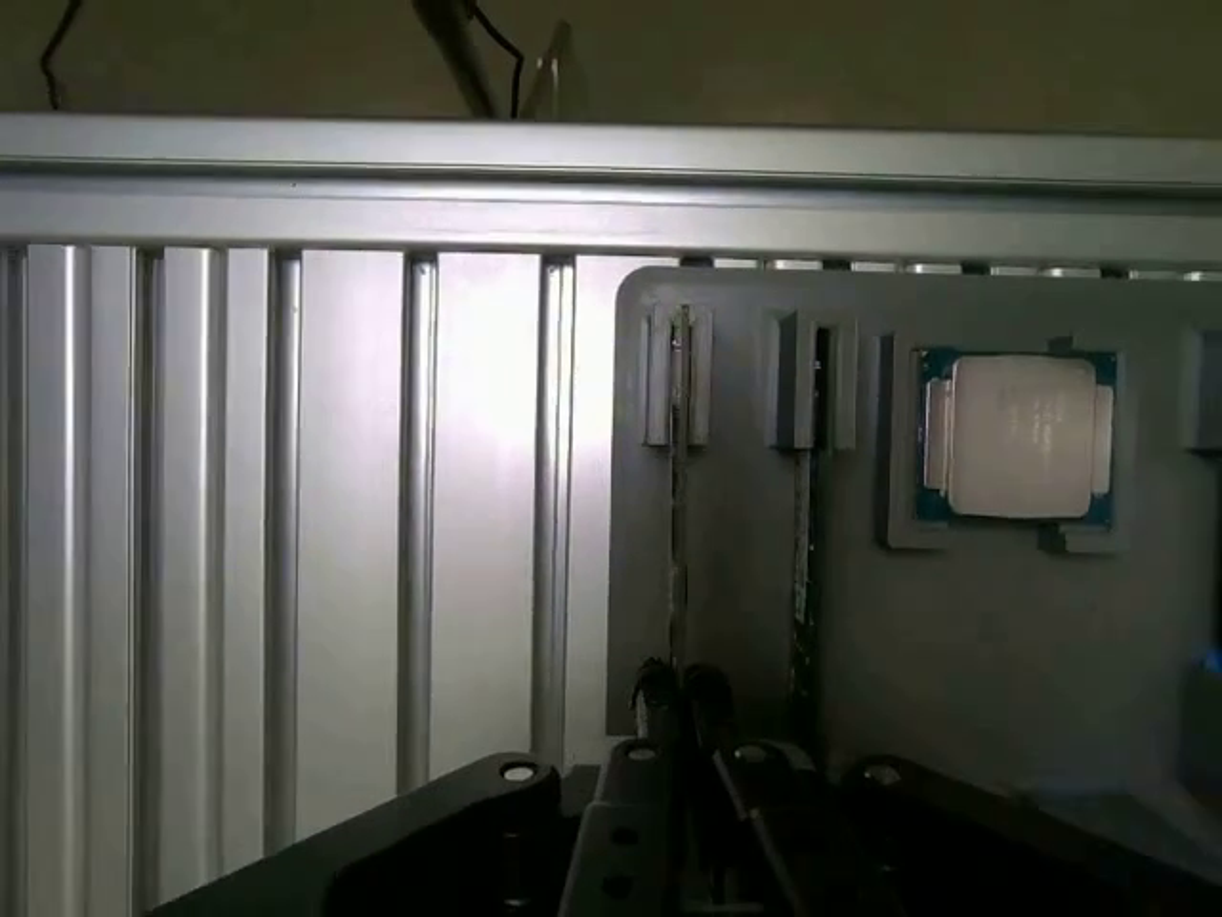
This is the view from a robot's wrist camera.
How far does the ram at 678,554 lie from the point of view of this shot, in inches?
8.0 in.
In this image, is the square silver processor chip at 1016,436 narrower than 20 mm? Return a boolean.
False
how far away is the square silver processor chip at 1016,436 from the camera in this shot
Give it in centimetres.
19.3 cm.
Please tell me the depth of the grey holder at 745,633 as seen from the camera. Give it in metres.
0.207 m.
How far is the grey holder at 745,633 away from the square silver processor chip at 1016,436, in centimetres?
8.8 cm.
